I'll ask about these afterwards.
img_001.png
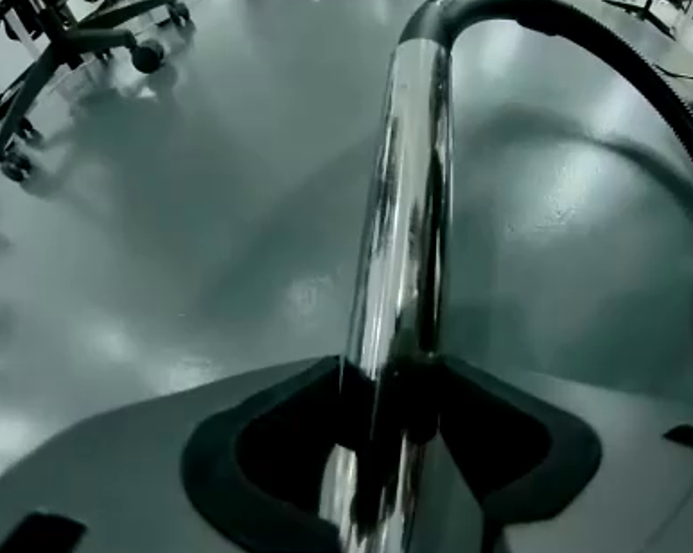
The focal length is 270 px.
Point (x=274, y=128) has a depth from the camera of 26.8 cm.
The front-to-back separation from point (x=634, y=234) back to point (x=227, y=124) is 13.0 cm.
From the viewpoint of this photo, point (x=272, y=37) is 36.8 cm away.
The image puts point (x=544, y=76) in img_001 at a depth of 23.3 cm.
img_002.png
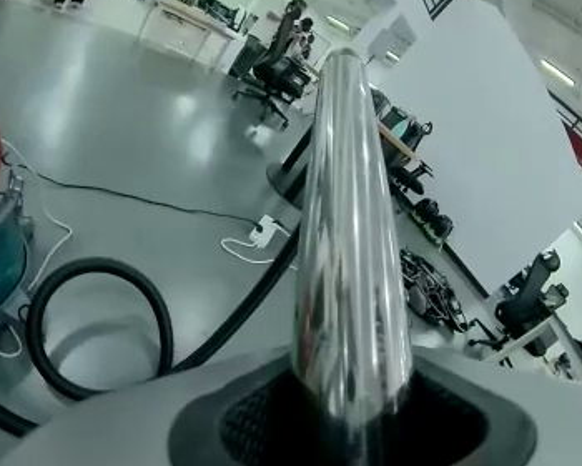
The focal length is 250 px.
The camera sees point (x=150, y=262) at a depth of 86.4 cm.
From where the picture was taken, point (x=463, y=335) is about 178.7 cm away.
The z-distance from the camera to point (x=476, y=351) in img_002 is 170.8 cm.
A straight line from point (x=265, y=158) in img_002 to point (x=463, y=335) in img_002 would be 226.0 cm long.
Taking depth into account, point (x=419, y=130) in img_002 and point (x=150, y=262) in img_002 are 339.9 cm apart.
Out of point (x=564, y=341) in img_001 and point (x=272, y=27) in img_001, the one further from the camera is point (x=272, y=27) in img_001.
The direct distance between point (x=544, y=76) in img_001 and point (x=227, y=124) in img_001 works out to 41.5 cm.
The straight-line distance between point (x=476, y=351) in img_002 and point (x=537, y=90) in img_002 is 373.4 cm.
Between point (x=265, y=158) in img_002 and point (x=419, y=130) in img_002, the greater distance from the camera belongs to point (x=419, y=130) in img_002.
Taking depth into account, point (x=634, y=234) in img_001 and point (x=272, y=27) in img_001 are 64.7 cm apart.
